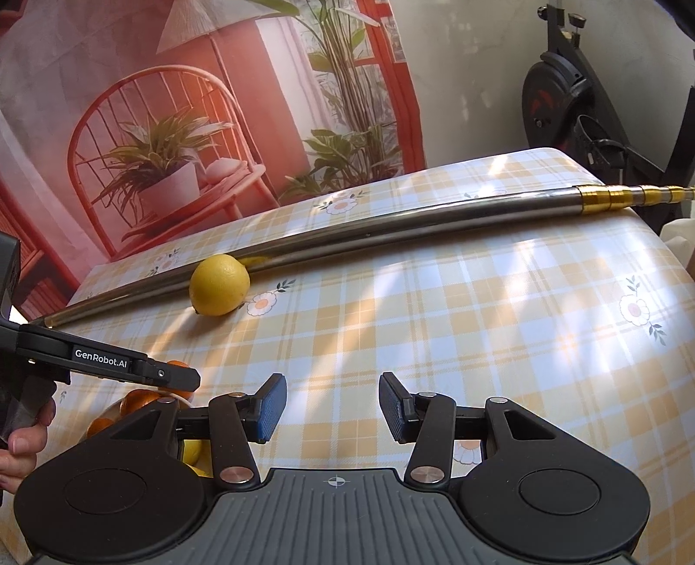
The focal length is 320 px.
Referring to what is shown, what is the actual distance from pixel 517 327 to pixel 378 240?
146 millimetres

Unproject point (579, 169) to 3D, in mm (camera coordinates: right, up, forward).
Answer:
(320, 174, 303)

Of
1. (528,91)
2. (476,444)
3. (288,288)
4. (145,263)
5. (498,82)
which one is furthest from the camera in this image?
(498,82)

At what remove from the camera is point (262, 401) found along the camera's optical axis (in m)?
0.10

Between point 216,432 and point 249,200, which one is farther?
point 249,200

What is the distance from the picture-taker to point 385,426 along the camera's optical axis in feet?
0.61

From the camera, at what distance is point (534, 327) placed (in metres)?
0.19

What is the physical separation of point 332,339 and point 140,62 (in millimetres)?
660

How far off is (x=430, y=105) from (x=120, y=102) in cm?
108.6

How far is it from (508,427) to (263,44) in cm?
78.1

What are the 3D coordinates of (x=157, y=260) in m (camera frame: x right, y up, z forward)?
(-0.275, 0.067, 0.454)

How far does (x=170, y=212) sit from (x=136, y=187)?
3.96 inches

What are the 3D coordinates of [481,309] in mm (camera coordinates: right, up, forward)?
(109, -4, 219)

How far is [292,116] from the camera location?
26.38 inches

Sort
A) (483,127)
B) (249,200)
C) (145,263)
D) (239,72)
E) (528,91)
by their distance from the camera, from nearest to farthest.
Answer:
(145,263)
(239,72)
(249,200)
(528,91)
(483,127)

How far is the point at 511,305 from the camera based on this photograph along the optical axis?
0.694ft

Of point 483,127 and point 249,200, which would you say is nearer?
point 249,200

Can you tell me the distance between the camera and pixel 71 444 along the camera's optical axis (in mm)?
246

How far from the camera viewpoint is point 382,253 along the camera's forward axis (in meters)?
0.29

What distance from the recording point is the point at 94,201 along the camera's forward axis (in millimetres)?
534

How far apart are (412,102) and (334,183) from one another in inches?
13.35

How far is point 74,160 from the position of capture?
459 millimetres

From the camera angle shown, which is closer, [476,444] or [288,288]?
[476,444]
